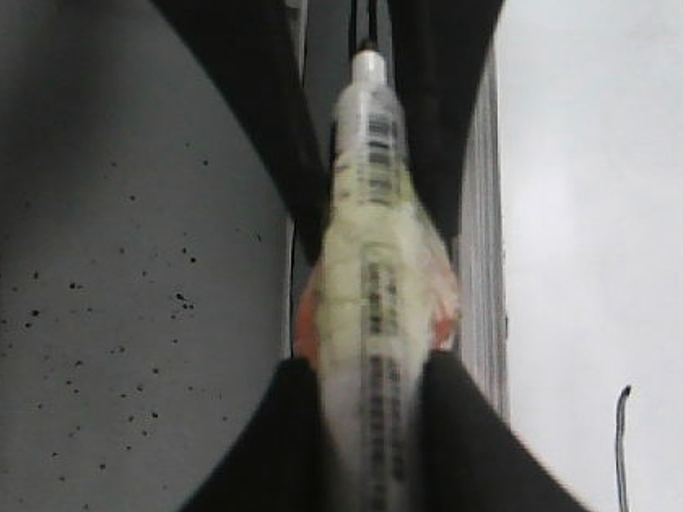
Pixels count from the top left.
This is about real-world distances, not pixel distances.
The spot at (184, 91) and the spot at (210, 408) are 46 cm apart.
Of the two, the spot at (259, 95) and the spot at (26, 233), the farther is the spot at (26, 233).
The estimated distance from the spot at (361, 135) to the spot at (13, 236) is 102 cm.
Of the spot at (361, 135) and the spot at (184, 91), the camera is farther from the spot at (184, 91).
From where the picture was taken, the spot at (13, 236) is about 106 cm away.
The spot at (31, 511) sits 99 cm from the camera.
The range from the camera to the spot at (210, 408) is 108 cm.
The Euclidean distance from the spot at (31, 511) to the spot at (26, 233) measures 34 cm.
